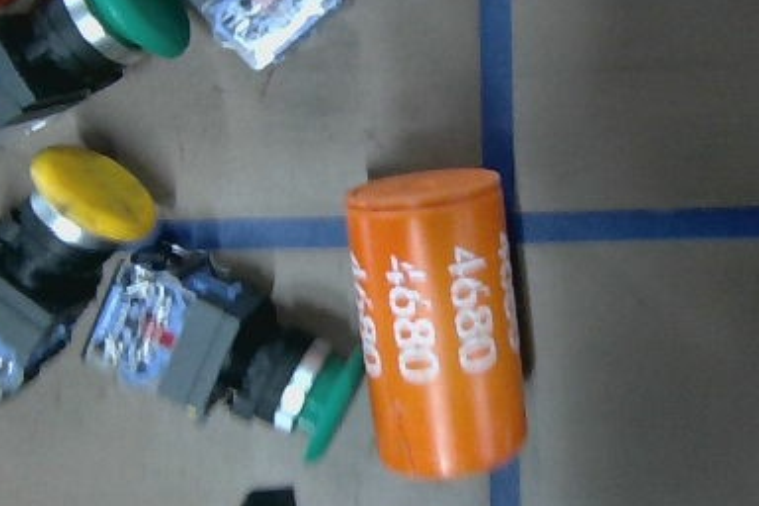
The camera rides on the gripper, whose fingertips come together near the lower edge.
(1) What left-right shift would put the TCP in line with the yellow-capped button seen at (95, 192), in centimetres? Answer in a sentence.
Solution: The lateral move that lines the hand up with the yellow-capped button seen at (95, 192) is 13.2 centimetres left.
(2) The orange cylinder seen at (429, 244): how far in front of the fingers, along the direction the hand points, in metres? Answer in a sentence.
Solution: The along-axis distance from the fingertips to the orange cylinder seen at (429, 244) works out to 0.091 metres.
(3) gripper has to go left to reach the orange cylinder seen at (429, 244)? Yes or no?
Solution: Yes.
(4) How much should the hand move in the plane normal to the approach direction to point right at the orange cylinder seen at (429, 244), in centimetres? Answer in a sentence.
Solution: Aligning the claw with the orange cylinder seen at (429, 244) in the gripper's frame takes 3.5 centimetres left and 2.8 centimetres up.
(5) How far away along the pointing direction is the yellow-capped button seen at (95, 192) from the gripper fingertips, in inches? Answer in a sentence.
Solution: The approach depth from the fingertips to the yellow-capped button seen at (95, 192) is about 4.2 inches.
